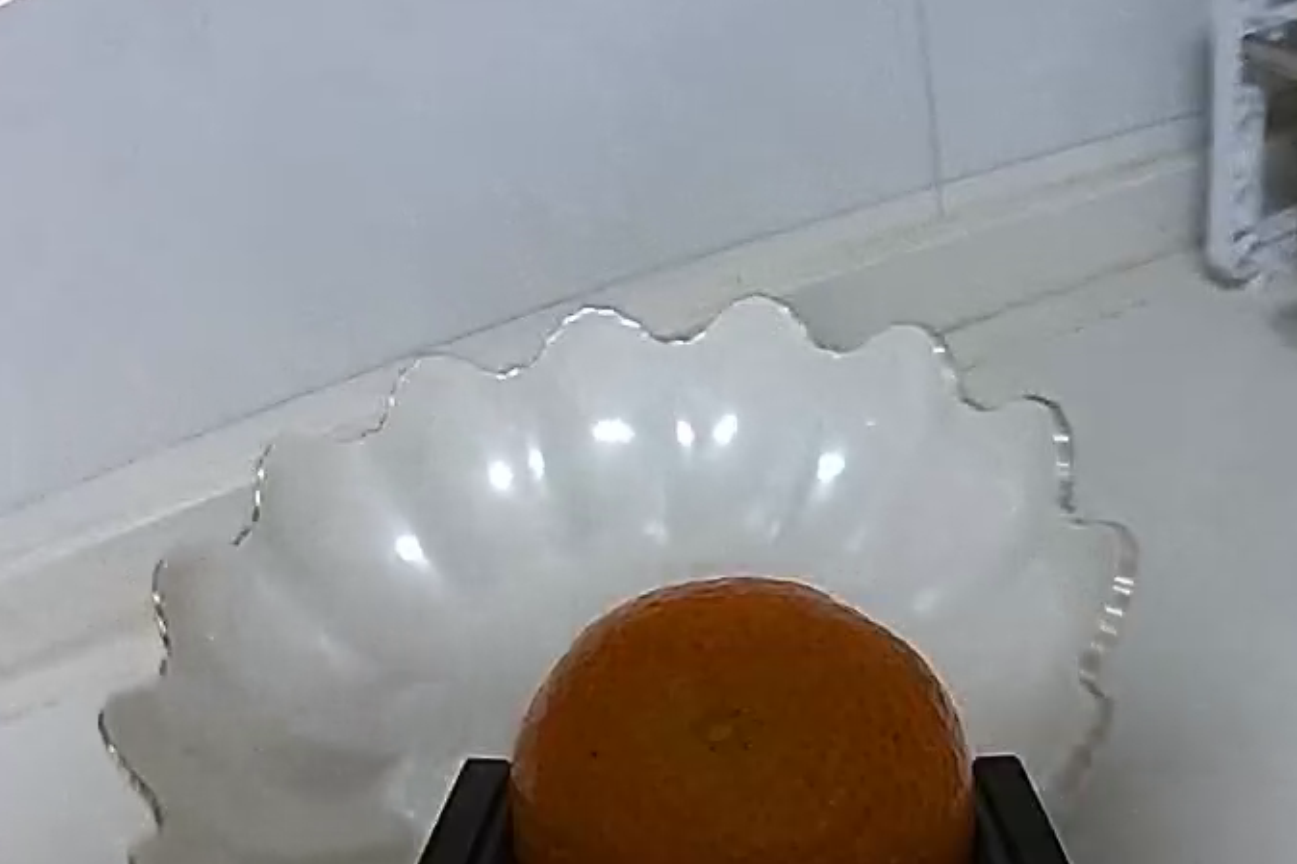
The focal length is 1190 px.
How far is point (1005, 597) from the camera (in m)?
0.326
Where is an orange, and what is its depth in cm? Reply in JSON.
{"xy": [737, 789], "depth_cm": 9.7}
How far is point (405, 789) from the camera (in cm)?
34.0
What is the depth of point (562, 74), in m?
0.410
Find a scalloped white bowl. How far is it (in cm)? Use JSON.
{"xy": [406, 582], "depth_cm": 39.8}
